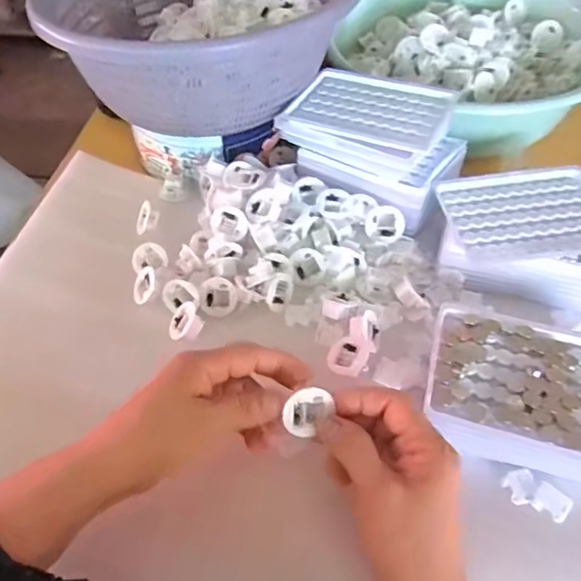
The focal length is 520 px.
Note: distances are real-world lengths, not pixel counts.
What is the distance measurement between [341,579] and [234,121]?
37.0 centimetres

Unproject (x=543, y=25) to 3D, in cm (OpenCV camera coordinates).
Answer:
(28.4, -29.9, 60.8)

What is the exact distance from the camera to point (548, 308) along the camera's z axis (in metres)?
0.44

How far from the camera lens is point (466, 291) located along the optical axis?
45.5cm

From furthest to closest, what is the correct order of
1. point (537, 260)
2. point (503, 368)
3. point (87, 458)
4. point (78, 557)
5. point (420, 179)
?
point (420, 179) → point (537, 260) → point (503, 368) → point (78, 557) → point (87, 458)

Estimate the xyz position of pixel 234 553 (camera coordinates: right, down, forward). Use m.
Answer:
(-0.037, 0.172, 0.338)

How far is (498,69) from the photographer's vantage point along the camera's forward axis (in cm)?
53.7

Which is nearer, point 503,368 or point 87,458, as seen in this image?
point 87,458

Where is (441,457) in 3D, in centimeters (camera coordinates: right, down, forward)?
(8.1, 9.1, 28.9)

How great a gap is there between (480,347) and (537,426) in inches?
2.43

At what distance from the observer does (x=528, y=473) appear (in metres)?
0.36

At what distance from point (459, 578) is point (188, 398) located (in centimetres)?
17.1

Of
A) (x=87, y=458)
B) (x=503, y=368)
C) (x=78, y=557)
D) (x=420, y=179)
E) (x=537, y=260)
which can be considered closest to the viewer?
(x=87, y=458)

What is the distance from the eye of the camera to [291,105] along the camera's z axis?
471 millimetres

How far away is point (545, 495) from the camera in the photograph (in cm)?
34.6

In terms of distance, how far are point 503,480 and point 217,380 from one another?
0.20 metres

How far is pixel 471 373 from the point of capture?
36.4 cm

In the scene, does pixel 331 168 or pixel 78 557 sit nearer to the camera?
pixel 78 557

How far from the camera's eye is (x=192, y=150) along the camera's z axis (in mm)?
508

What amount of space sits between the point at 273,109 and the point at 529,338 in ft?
0.93

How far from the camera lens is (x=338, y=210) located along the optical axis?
18.56 inches

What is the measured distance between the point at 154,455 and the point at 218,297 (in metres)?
0.17

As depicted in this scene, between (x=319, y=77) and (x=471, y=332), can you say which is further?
(x=319, y=77)
